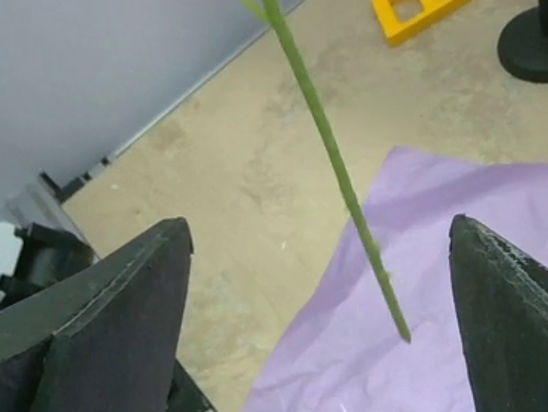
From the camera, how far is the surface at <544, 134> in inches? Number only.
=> 23.4
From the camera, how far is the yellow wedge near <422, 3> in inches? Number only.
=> 29.5
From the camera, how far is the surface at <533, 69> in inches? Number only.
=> 24.7
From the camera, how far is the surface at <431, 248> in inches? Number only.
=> 22.1
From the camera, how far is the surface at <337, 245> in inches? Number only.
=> 24.2
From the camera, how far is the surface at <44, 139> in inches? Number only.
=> 32.6
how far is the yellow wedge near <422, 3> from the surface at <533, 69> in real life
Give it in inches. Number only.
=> 7.1
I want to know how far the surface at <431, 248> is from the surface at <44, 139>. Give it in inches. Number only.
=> 20.2
